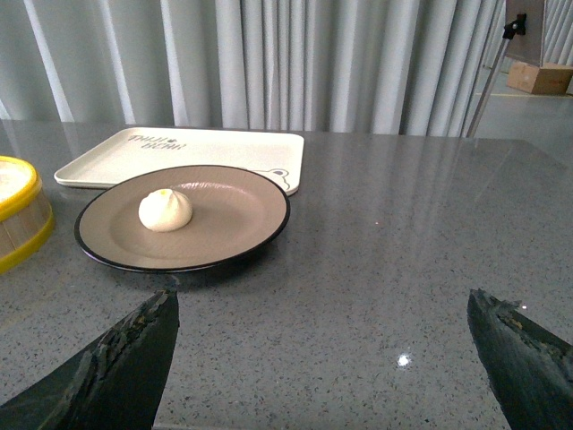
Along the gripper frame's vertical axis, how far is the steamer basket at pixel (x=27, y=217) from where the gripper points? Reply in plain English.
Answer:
The gripper should go 11.8cm down.
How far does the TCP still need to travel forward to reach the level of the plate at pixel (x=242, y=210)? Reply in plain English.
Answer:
30.1cm.
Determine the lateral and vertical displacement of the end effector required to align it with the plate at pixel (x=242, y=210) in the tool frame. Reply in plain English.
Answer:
It's 6.3cm to the left and 13.5cm down in the gripper's frame.
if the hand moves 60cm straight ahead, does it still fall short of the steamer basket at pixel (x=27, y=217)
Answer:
no
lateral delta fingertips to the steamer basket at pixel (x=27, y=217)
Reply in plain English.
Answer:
Looks like 28.7cm to the left.
